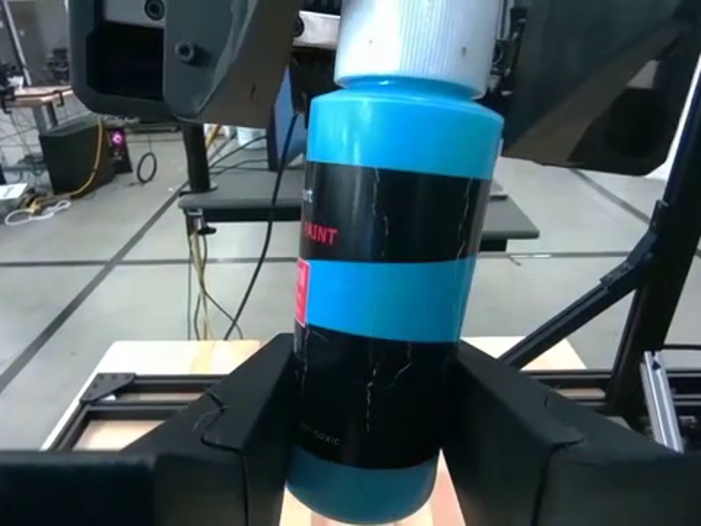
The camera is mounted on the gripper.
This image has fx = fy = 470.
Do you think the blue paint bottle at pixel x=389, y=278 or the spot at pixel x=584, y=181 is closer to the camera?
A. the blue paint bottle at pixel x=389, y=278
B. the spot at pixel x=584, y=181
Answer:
A
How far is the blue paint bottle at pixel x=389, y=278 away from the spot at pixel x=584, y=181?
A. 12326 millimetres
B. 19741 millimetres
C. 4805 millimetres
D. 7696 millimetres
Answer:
C
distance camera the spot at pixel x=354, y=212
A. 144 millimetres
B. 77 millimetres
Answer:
B
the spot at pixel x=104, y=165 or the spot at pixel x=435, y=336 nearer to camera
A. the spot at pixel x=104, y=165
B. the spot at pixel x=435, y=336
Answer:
B
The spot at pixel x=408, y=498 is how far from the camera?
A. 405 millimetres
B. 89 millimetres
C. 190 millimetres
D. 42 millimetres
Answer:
B
